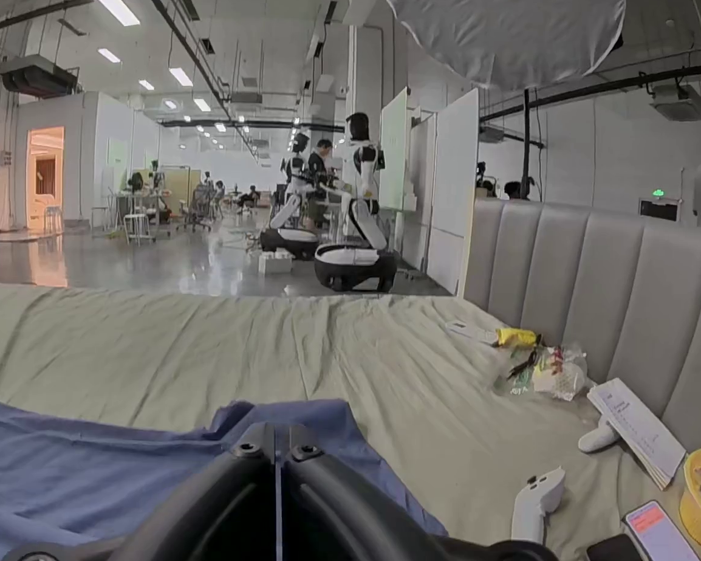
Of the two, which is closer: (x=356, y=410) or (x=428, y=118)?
(x=356, y=410)

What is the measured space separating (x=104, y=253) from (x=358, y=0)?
15.879ft

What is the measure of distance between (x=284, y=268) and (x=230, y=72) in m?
6.01

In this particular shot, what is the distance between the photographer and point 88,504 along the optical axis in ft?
0.75

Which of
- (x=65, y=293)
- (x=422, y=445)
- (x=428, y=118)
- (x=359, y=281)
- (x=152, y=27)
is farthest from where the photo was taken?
(x=152, y=27)

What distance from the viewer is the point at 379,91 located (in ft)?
18.67

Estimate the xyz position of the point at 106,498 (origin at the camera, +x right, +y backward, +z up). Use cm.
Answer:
(-24.0, -24.7, -23.3)

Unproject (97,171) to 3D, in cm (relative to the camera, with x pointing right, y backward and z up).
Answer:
(-483.5, -523.9, 218.6)

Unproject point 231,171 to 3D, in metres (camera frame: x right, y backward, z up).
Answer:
(-2.450, -6.713, 2.316)

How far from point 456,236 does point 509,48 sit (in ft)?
6.83

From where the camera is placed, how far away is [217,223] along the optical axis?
631.6cm

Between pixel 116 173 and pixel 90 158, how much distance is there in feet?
2.53

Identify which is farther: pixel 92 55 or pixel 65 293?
pixel 92 55

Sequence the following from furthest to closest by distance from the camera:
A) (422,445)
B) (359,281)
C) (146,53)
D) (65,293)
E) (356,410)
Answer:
(146,53) → (359,281) → (65,293) → (356,410) → (422,445)

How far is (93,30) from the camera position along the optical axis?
14.424ft

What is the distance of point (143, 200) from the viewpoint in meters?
5.37

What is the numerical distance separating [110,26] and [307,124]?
474.6 centimetres

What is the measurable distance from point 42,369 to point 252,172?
23.045ft

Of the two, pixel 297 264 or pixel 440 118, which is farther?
pixel 297 264

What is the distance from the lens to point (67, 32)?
406.6 centimetres

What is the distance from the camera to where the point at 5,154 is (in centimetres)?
423.3

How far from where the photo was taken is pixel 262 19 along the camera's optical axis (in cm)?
549.9

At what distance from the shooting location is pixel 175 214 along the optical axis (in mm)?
6090
